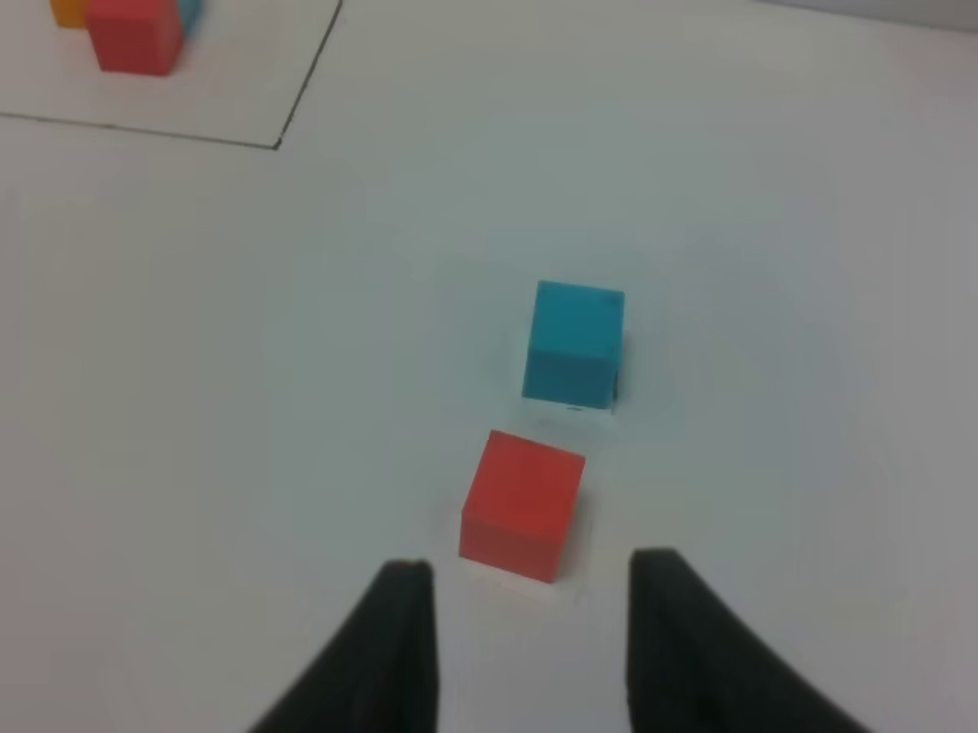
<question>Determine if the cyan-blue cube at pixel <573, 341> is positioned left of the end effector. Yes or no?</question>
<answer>No.</answer>
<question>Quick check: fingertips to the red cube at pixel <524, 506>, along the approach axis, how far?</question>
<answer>21.4cm.</answer>
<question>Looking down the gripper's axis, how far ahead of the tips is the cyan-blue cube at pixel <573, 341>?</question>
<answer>28.3cm.</answer>
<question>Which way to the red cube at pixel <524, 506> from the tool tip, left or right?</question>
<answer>Right.</answer>
